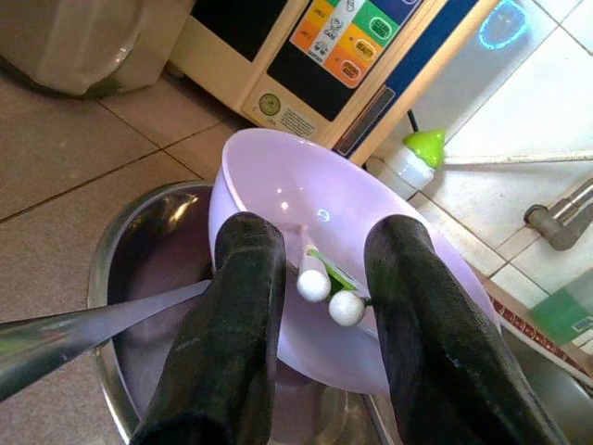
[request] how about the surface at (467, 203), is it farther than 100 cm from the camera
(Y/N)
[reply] N
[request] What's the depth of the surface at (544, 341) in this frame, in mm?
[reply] 491 mm
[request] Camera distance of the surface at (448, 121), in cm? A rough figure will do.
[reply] 47 cm
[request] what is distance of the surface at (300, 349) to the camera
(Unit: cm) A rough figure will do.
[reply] 13 cm
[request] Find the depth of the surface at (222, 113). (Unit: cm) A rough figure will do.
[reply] 36 cm
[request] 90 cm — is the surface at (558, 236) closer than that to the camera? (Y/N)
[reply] Y
